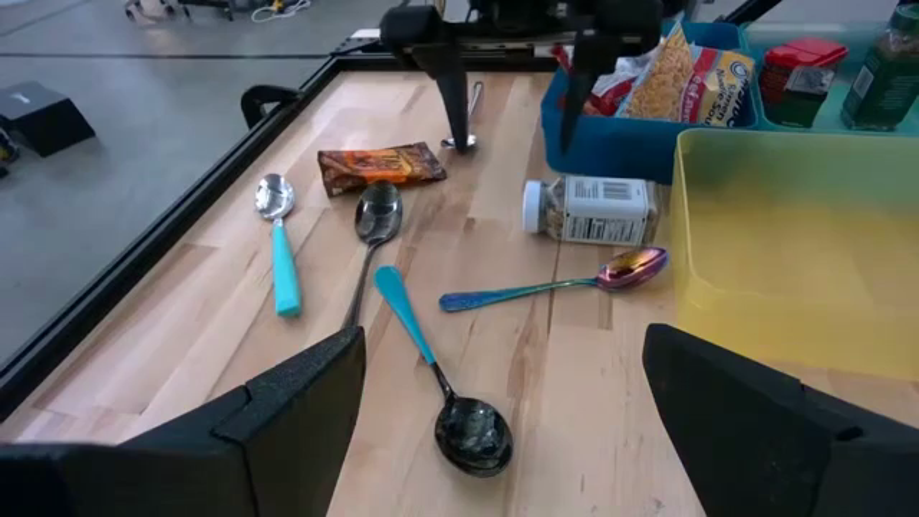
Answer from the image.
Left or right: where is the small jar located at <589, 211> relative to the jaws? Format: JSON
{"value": "right"}
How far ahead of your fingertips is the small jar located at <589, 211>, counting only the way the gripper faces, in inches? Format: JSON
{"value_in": 10.4}
